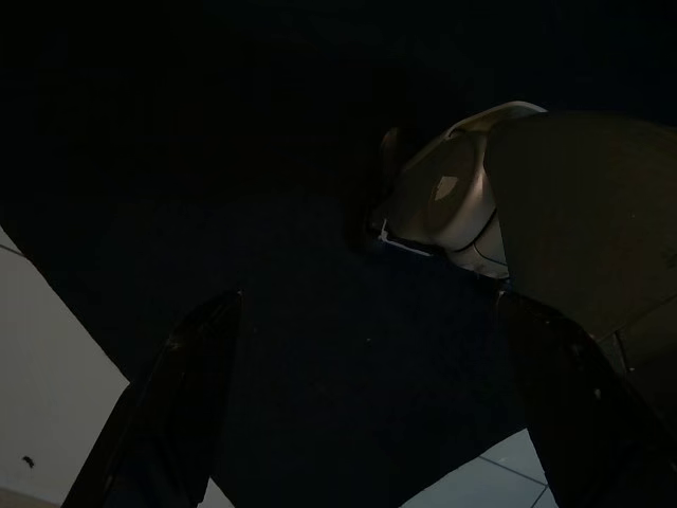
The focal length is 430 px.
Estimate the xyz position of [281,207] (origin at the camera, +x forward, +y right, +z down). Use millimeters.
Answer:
(579, -80, -62)

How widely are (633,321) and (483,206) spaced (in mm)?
130

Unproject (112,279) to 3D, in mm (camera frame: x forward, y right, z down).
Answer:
(557, -297, 33)

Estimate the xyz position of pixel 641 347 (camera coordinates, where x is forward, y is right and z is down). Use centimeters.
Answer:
(10.7, 7.5, 2.3)

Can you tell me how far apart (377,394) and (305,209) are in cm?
29.8

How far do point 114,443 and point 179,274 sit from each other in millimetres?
538

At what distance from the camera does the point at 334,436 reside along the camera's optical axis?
648 millimetres

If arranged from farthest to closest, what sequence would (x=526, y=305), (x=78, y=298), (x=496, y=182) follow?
(x=78, y=298) → (x=496, y=182) → (x=526, y=305)

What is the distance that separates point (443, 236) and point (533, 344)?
16.8 centimetres

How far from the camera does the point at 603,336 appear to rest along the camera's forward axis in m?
0.11

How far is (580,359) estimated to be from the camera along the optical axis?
0.08 m

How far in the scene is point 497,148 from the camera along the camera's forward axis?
213 millimetres

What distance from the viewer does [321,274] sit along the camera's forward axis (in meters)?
0.60

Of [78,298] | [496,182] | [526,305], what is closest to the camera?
[526,305]

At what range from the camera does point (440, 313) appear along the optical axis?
64.2 cm

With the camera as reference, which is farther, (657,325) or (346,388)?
(346,388)

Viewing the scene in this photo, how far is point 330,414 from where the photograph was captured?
0.64 m

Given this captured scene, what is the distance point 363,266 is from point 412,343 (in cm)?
14.2

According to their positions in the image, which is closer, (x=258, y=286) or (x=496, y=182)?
(x=496, y=182)

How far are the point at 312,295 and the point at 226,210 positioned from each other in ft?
0.54

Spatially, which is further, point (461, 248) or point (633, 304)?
point (461, 248)

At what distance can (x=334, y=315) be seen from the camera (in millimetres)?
612

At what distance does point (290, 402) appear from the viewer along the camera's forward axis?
62.2 cm
